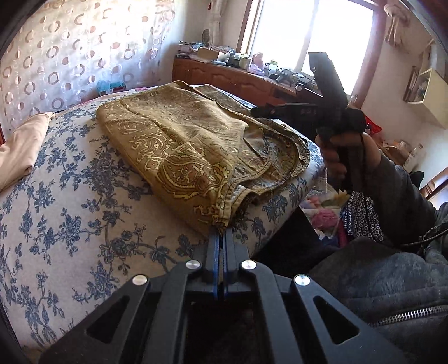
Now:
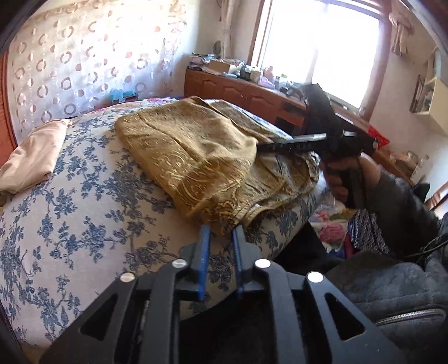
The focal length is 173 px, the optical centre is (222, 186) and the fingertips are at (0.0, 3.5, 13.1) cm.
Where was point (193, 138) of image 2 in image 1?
[174, 121]
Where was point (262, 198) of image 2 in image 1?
[246, 179]
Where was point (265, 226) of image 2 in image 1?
[251, 211]
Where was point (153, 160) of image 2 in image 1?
[130, 144]
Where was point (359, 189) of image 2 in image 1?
[358, 170]
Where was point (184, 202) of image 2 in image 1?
[165, 190]
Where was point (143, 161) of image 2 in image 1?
[121, 147]
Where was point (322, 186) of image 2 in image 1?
[313, 169]
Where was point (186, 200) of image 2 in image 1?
[167, 188]
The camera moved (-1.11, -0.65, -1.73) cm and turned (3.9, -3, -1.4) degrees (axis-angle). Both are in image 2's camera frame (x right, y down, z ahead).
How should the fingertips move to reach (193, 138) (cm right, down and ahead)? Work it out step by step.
Match in image 1: (174, 121)
Lens distortion: small
Without the rotation = (174, 121) rotated by (-3.9, 3, 1.4) degrees = (186, 134)
Parallax in x = 186 - 193 = -7 px, too small to triangulate
Estimated depth ≈ 27.4 cm
Right of the camera ≈ -4.8 cm
Down from the camera ≈ -7.8 cm
From the fingertips = (right, down, depth) - fingertips = (-4.8, -7.8, 27.4) - (0.0, 3.5, 13.1) = (-4.8, -11.3, 14.3) cm
Would closing now pinch that exact spot? no
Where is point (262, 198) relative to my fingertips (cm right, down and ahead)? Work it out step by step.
Match in image 1: (246, 179)
Lens distortion: small
Without the rotation = (246, 179) rotated by (-3.9, 3, 1.4) degrees = (255, 191)
Parallax in x = 255 - 262 = -7 px, too small to triangulate
Estimated depth ≈ 20.4 cm
Right of the camera ≈ 4.9 cm
Down from the camera ≈ 1.5 cm
From the fingertips = (right, down, depth) - fingertips = (4.9, 1.5, 20.4) - (0.0, 3.5, 13.1) = (4.9, -2.0, 7.3) cm
Would closing now pinch that exact spot? no
